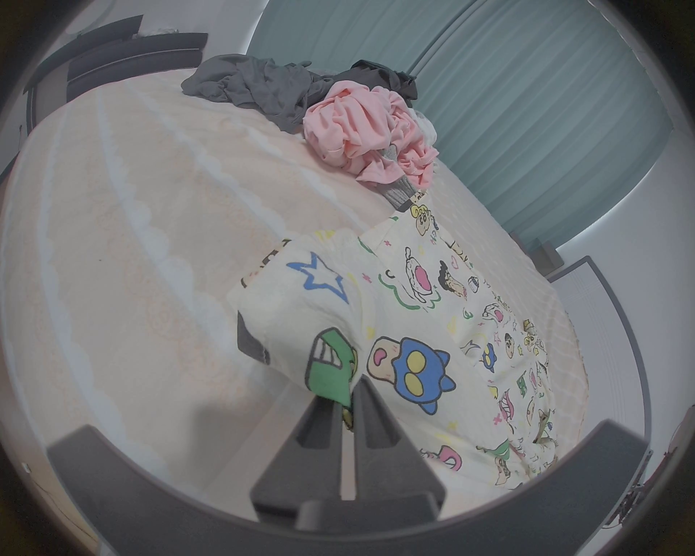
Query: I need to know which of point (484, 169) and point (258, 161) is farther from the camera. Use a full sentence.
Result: As for point (484, 169) and point (258, 161), the farther away is point (484, 169).
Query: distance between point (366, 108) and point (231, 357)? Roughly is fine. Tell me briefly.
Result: The real-world distance between point (366, 108) and point (231, 357) is approximately 275mm.
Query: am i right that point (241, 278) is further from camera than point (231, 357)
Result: yes
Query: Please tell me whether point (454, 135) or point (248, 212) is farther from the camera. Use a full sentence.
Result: Between point (454, 135) and point (248, 212), the more distant from the lens is point (454, 135).
